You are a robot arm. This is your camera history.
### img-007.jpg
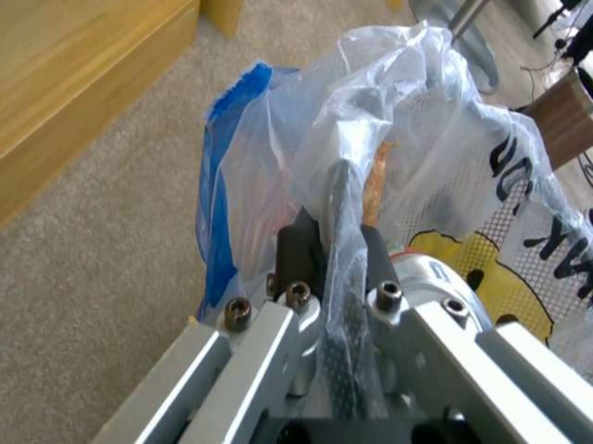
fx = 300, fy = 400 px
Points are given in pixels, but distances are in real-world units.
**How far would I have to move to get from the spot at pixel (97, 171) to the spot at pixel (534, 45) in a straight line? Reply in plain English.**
They're about 257.9 centimeters apart.

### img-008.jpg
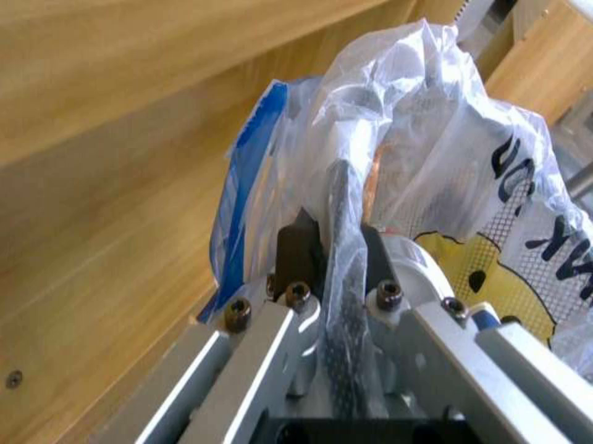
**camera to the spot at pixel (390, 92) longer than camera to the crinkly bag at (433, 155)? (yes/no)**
no

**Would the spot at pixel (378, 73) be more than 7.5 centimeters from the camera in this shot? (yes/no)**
yes

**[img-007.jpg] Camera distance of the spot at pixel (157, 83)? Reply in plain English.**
About 58.4 centimeters.

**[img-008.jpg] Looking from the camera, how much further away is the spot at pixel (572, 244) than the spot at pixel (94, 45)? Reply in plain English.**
Around 6.9 centimeters deeper.

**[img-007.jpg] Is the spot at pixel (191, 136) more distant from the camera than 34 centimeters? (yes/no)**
yes

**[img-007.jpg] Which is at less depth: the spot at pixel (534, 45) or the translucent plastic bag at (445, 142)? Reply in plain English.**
Should be the translucent plastic bag at (445, 142).

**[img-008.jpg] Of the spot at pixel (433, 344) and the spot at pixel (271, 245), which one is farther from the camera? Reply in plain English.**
The spot at pixel (271, 245), it's more distant.

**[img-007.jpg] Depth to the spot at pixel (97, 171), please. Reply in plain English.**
Depth: 48.1 centimeters.

